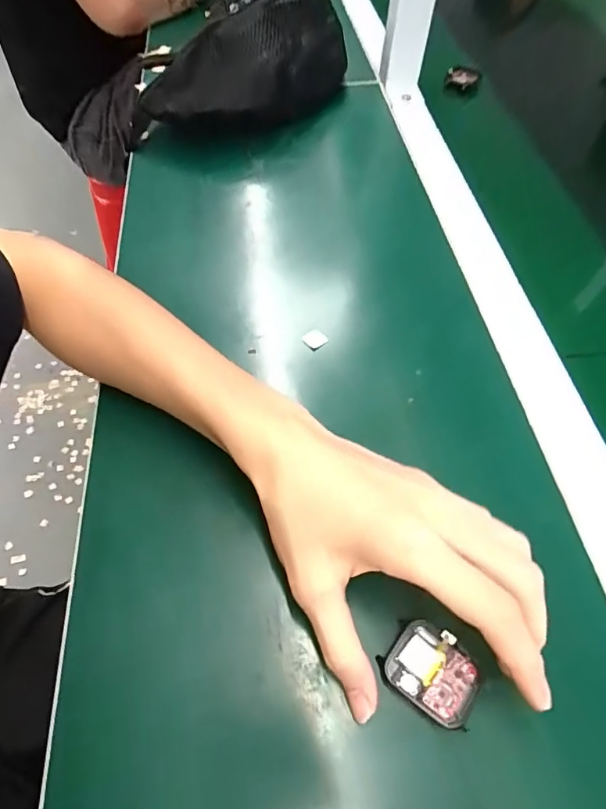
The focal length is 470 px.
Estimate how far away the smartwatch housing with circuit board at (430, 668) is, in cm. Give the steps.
Edges: (394, 641), (473, 703)
Real span ≈ 5.0 cm
Apparent span = √((473 − 394)² + (703 − 641)²) = 100 px
Distance from the camera = focal length × real span / apparent span = 470 × 5.0 / 100 = 23.5 cm
